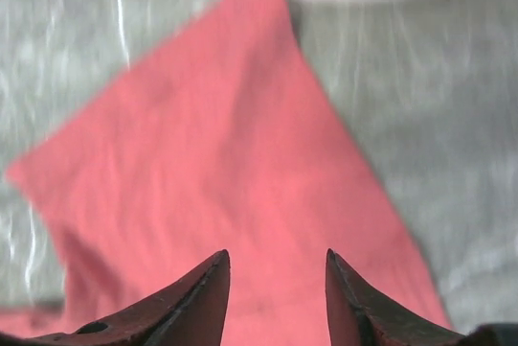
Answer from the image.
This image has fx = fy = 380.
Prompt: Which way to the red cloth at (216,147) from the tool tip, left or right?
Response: left

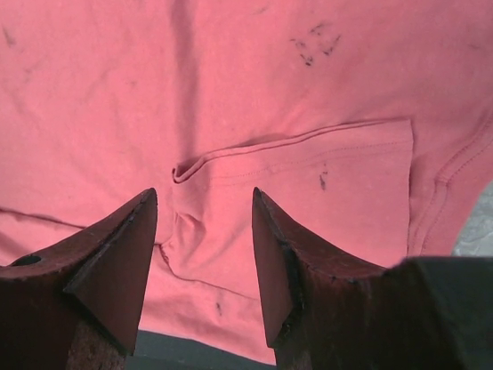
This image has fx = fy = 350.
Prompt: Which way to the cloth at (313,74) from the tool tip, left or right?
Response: right

